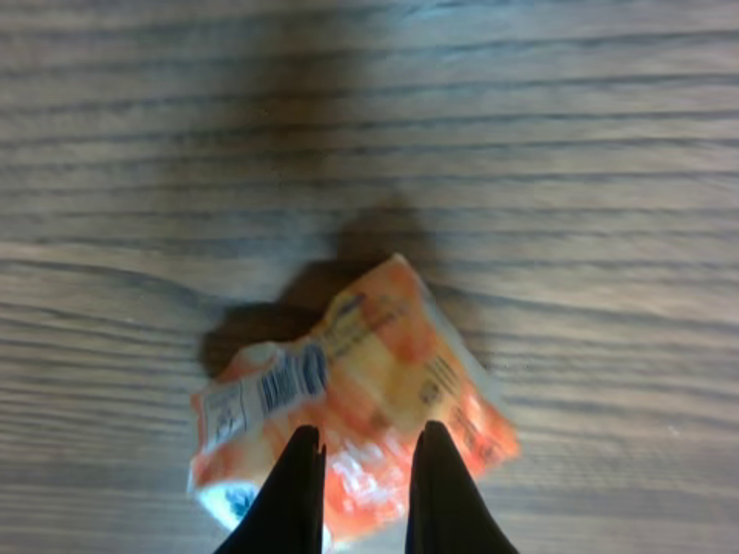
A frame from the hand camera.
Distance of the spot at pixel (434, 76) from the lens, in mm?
112 mm from the camera.
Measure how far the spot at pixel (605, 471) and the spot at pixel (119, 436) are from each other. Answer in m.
About 0.150 m apart.
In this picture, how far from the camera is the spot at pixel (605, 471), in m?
0.160 m or so.
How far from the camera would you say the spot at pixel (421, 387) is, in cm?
Roughly 10.7 cm from the viewpoint.
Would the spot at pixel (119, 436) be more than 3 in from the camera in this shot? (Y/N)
Y
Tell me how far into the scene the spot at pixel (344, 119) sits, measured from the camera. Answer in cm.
Roughly 11.4 cm.
